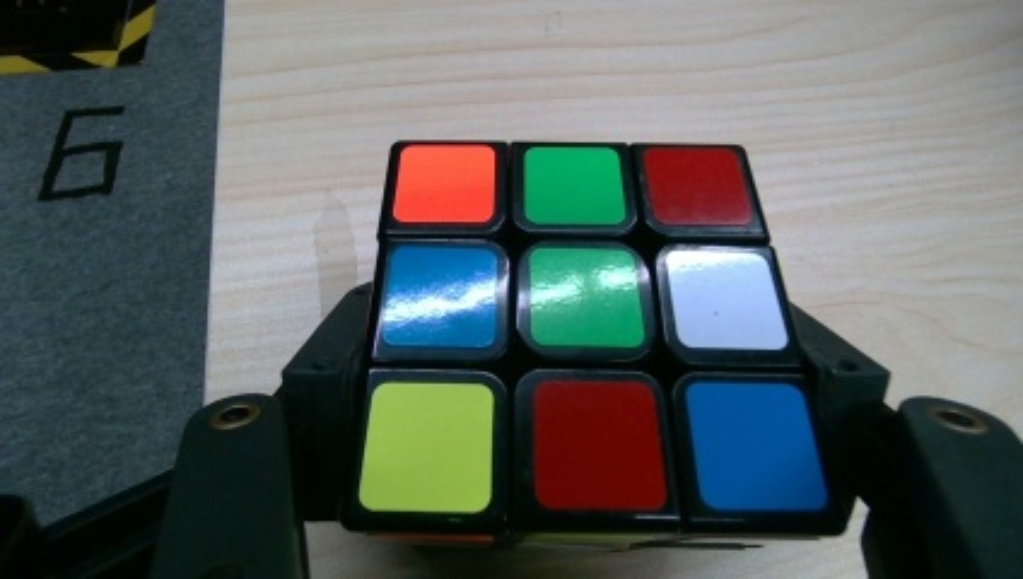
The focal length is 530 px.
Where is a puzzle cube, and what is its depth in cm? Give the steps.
Location: (580, 326)
Endpoints: (370, 342), (797, 342)
Size in the image = 797 - 370 = 427 px
Real size: about 5.7 cm
Distance = focal length * real size / size in the image = 530 * 5.7 / 427 = 7.1 cm
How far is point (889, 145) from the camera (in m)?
0.170
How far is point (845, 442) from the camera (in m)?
0.073
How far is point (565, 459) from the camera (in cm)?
6.1
